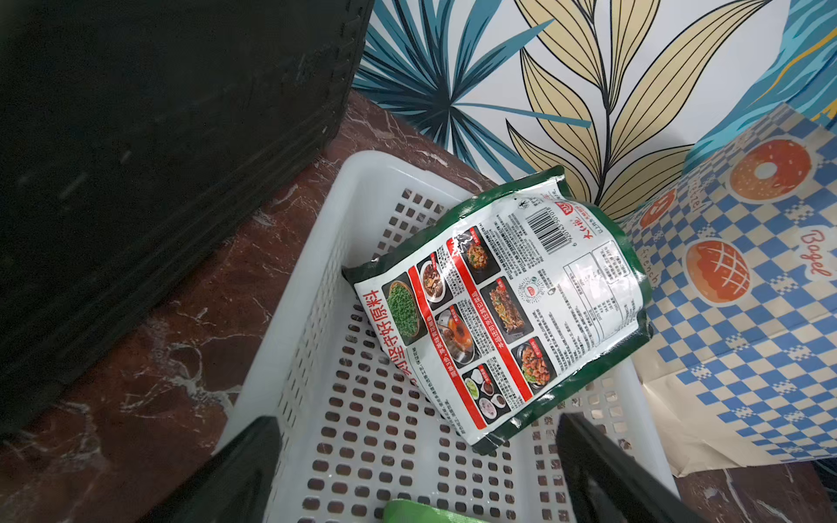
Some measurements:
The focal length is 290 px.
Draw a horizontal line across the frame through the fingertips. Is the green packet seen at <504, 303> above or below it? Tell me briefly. In the frame, the green packet seen at <504, 303> is above the fingertips.
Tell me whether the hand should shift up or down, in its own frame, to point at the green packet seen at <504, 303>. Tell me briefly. Move the gripper down.
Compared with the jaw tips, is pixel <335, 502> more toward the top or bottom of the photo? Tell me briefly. Pixel <335, 502> is nearer the bottom of the photo than the jaw tips.
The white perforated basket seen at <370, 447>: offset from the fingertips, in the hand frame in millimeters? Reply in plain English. 34 millimetres left, 122 millimetres down and 70 millimetres forward in the hand's frame.
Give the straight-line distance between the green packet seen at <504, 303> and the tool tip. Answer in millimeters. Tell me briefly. My estimate: 152 millimetres.
